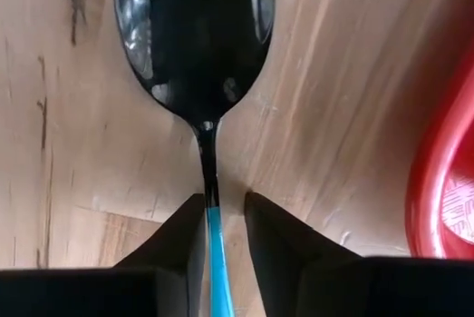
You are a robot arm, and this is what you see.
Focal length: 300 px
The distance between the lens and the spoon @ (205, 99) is 8.9 centimetres.
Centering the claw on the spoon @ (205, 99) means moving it 0.8 centimetres left and 4.0 centimetres up.
